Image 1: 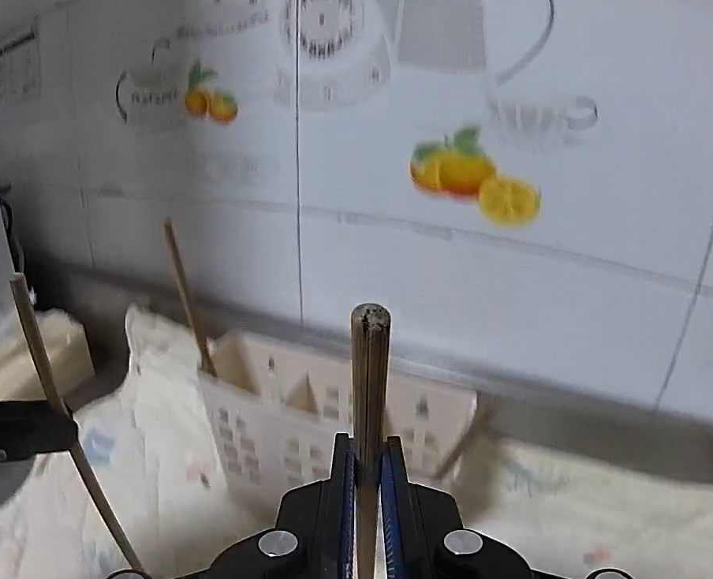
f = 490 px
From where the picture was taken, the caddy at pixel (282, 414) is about 29.9 cm away.
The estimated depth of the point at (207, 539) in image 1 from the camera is 35.2 cm.
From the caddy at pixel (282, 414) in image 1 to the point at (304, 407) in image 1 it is 6.6 cm.
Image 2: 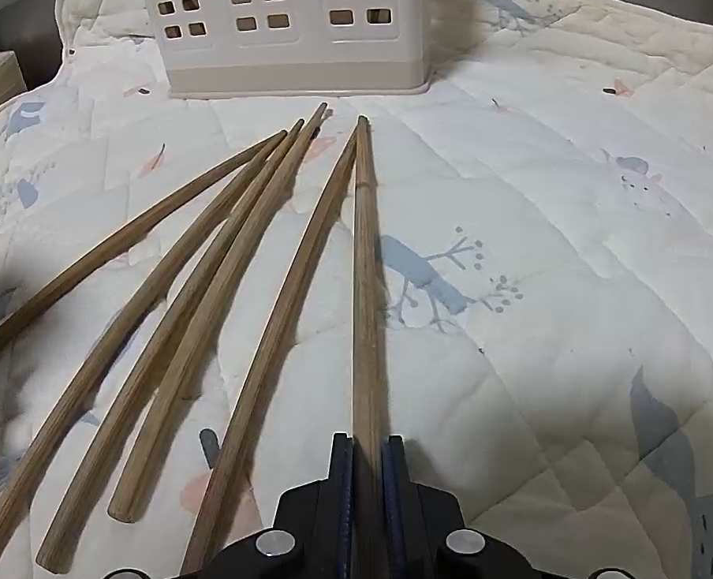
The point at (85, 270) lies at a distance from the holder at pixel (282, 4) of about 19.1 cm.
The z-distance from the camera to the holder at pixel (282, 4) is 25.6 cm.
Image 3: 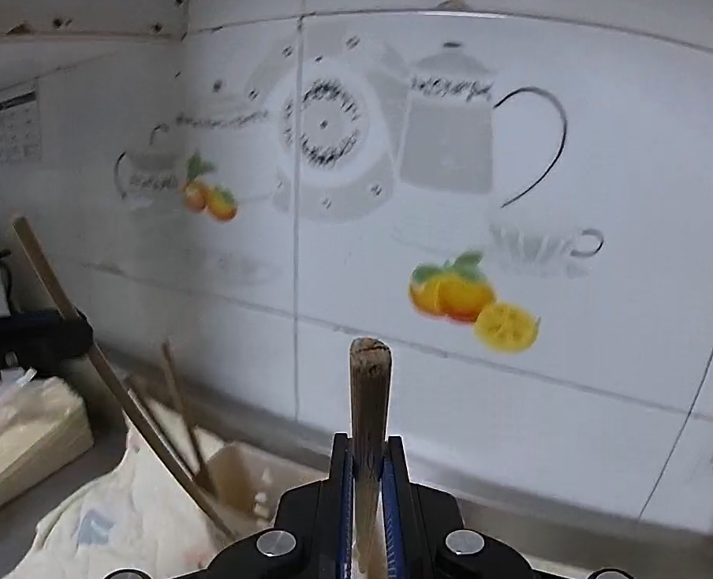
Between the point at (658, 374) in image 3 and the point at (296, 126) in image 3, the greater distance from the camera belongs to the point at (296, 126) in image 3.
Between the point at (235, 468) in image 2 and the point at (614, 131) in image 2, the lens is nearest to the point at (235, 468) in image 2.
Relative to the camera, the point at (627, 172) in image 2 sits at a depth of 21.9 cm.
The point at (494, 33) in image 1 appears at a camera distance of 29.3 cm.
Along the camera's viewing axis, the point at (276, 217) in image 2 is 20.5 cm out.
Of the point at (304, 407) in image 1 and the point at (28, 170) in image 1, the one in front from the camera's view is the point at (304, 407) in image 1.
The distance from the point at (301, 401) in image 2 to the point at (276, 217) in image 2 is 9.3 cm.
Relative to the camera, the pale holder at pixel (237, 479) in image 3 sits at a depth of 37.0 cm.
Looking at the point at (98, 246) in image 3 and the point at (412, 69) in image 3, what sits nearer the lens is the point at (412, 69) in image 3.
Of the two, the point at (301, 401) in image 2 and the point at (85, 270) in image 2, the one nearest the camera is the point at (301, 401) in image 2.
